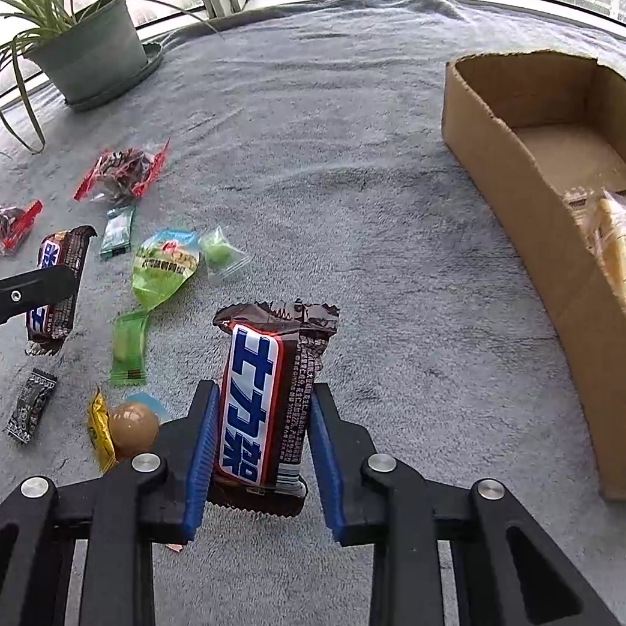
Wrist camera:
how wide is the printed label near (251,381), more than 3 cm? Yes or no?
No
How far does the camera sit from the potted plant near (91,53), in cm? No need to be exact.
33 cm, roughly.
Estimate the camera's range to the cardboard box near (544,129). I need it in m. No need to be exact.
That's 0.20 m.
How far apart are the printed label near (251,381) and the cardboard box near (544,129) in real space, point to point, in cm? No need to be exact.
I'd say 28 cm.
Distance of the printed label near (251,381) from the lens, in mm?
The depth is 111 mm.
